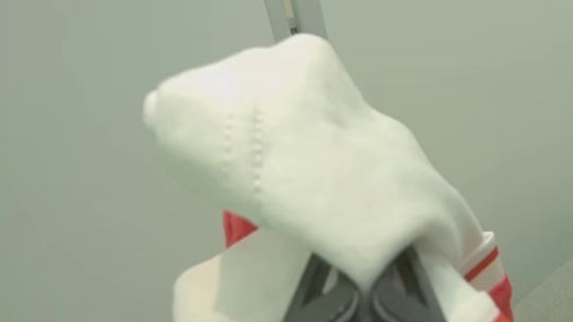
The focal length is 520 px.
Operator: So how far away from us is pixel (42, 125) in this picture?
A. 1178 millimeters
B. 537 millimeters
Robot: B
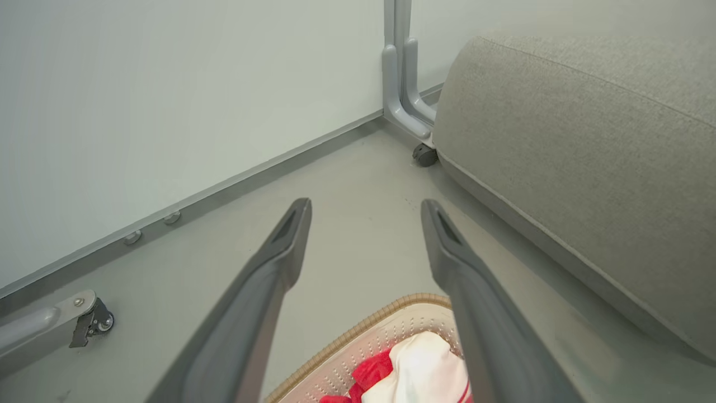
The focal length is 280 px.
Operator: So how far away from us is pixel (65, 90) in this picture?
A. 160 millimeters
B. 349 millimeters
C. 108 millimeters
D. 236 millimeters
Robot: B
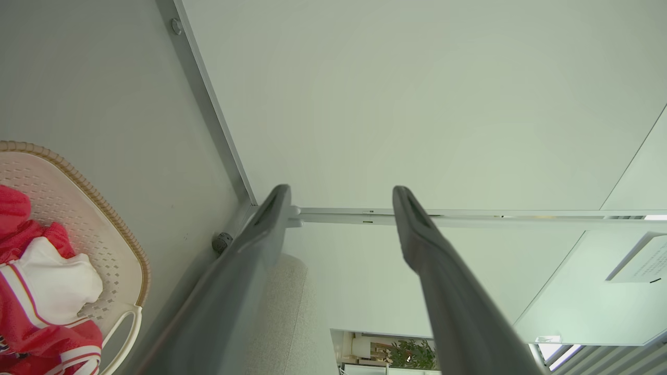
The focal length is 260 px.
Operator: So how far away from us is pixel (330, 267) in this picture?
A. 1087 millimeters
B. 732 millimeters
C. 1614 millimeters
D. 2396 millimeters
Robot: A
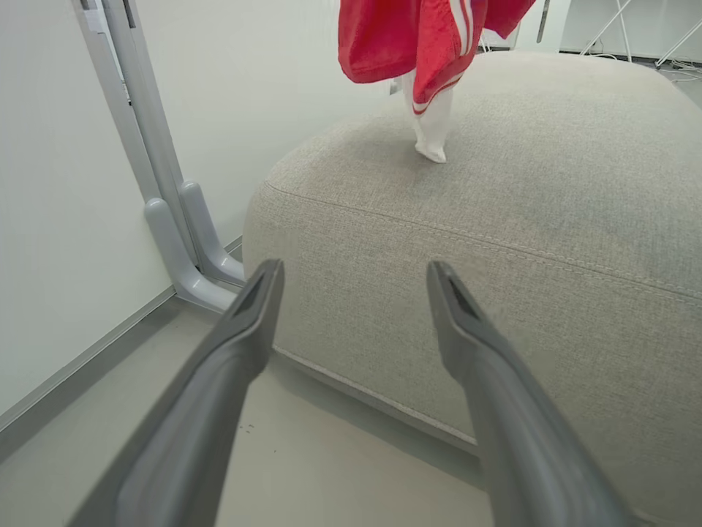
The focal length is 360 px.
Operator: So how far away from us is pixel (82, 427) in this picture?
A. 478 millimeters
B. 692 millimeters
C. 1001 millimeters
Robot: A
